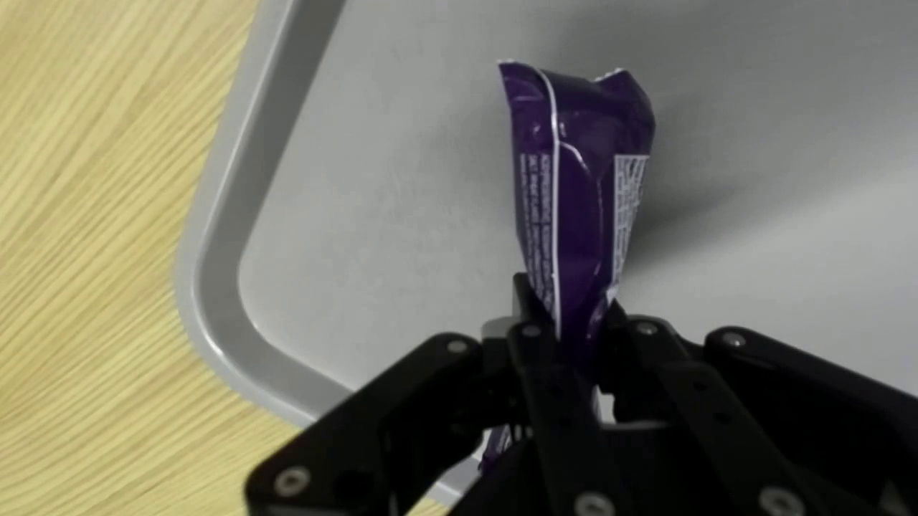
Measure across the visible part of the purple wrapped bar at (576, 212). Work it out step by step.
True size: about 3.1 cm
Endpoints: (516, 219), (638, 205)
Size in pixels = sqrt((638 - 516)^2 + (219 - 205)^2) = 123 px
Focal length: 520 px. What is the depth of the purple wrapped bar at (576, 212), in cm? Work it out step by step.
Distance = focal length * true size / size in pixels = 520 * 3.1 / 123 = 13.1 cm
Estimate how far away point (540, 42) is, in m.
0.176
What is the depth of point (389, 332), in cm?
22.9
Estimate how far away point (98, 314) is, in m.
0.252
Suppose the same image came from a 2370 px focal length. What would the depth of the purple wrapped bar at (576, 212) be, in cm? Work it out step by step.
Distance = focal length * true size / size in pixels = 2370 * 3.1 / 123 = 59.7 cm
